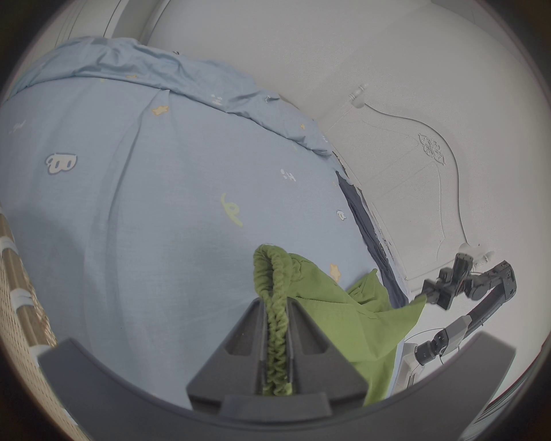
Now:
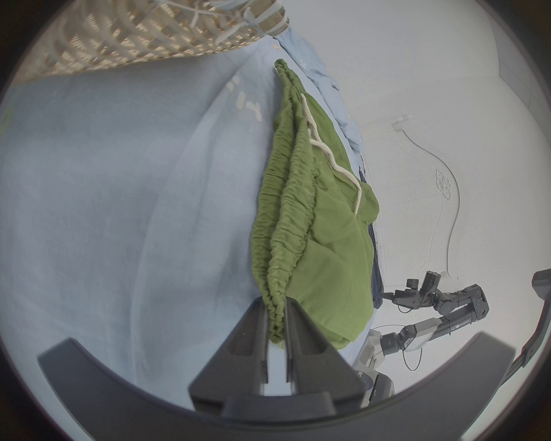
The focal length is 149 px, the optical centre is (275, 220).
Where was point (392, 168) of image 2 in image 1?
[371, 152]
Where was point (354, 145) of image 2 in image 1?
[322, 152]
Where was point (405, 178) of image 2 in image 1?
[389, 158]
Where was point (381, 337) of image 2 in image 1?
[416, 350]
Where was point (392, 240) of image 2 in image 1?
[399, 232]
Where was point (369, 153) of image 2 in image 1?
[340, 144]
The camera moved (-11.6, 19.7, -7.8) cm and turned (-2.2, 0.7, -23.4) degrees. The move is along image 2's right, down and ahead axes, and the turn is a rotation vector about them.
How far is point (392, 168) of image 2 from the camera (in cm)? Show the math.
In image 1: (371, 152)
Lens distortion: too large to triangulate
Depth by eye ~ 90.1 cm
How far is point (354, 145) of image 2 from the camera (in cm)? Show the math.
In image 1: (322, 152)
Lens distortion: too large to triangulate
Depth by eye ~ 75.2 cm
